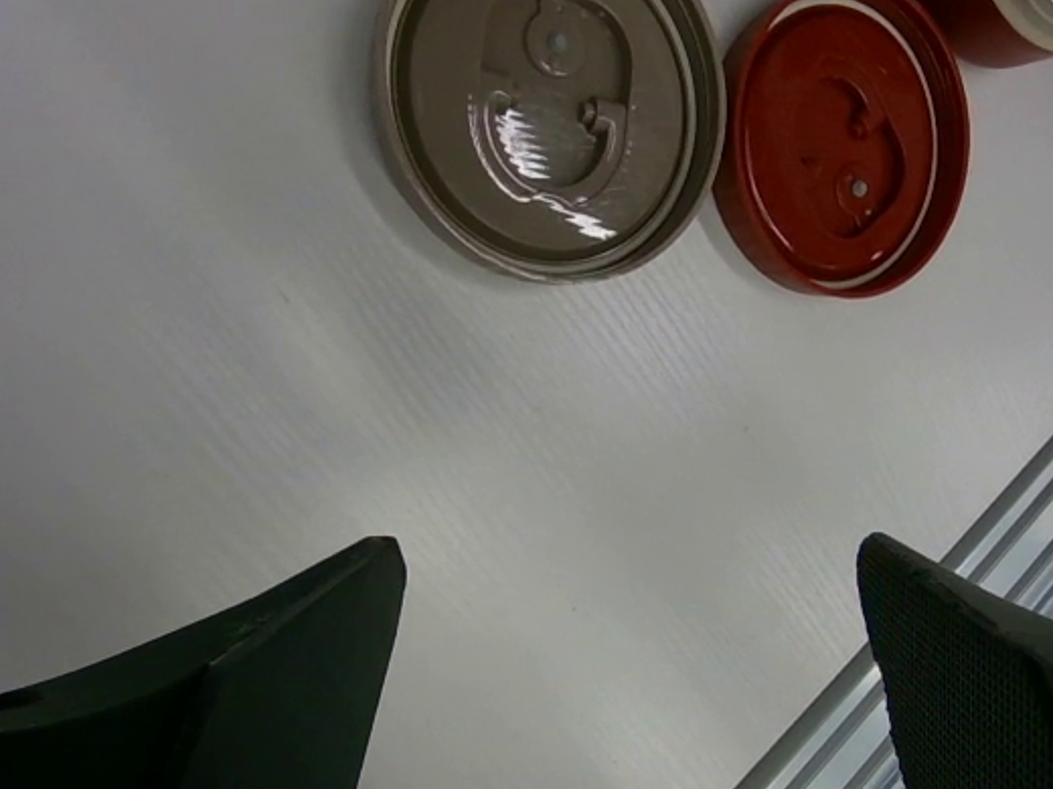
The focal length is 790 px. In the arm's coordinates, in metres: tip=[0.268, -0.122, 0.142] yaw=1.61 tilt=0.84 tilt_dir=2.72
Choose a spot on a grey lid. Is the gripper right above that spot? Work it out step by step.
Grey lid: pixel (547, 110)
Where the gripper would land: (456, 462)
Offset right in the picture: about 0.032 m
Offset up in the picture: about 0.115 m
Picture right, in the arm's axes = (cos(yaw), sin(yaw)) = (cos(1.61), sin(1.61)) = (-0.039, 0.999)
Picture up, in the arm's axes = (-sin(yaw), cos(yaw)) = (-0.999, -0.039)
Move = offset right * picture right + offset up * picture up = 0.032 * (-0.039, 0.999) + 0.115 * (-0.999, -0.039) = (-0.116, 0.027) m
Target = tip + move = (0.268, -0.122) + (-0.116, 0.027) = (0.152, -0.095) m
Length of the move = sqrt((-0.116)^2 + 0.027^2) = 0.119 m
Lined up (within 0.02 m)? 0.119 >= 0.02, so no
